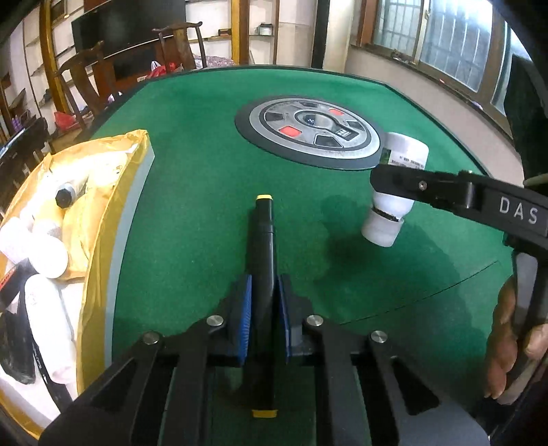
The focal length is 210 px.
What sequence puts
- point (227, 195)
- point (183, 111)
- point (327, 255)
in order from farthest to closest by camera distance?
point (183, 111), point (227, 195), point (327, 255)

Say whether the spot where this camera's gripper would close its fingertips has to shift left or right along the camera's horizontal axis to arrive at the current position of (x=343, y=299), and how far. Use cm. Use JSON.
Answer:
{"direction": "right", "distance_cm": 4.9}

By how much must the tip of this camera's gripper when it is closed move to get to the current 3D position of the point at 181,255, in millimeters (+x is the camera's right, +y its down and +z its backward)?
(-54, -16, -1)

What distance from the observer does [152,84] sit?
0.414 meters

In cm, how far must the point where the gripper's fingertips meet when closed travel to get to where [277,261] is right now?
1.6

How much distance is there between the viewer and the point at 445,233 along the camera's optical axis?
0.148 metres

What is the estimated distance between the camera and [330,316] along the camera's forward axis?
0.363 ft

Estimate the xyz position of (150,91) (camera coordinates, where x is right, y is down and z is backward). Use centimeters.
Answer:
(-27.0, -32.2, -37.4)

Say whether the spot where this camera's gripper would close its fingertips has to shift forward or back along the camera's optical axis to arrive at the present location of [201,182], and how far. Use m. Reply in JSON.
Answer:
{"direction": "forward", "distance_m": 0.043}

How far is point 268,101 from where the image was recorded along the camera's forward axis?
291 millimetres

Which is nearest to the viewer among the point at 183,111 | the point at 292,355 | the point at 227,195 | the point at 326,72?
the point at 292,355

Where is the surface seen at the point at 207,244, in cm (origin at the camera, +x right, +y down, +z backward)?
(-3.7, 1.2, -13.8)

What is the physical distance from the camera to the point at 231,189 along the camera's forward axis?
0.555ft

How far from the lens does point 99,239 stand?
10.6cm

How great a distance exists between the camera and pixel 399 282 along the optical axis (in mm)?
123

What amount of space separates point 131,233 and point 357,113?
1.166 feet

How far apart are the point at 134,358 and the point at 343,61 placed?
2023 millimetres

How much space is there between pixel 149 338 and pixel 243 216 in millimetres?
107

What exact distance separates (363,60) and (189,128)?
183.8cm

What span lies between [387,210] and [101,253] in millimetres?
180

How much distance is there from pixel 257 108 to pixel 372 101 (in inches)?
10.84

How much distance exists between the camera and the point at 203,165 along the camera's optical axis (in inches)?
7.38

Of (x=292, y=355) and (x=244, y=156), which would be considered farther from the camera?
(x=244, y=156)

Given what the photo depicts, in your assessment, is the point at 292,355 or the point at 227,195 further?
the point at 227,195

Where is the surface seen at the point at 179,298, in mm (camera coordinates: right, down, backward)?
(-50, 43, -114)

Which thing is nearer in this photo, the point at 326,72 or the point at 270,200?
the point at 270,200

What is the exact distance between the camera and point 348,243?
0.141m
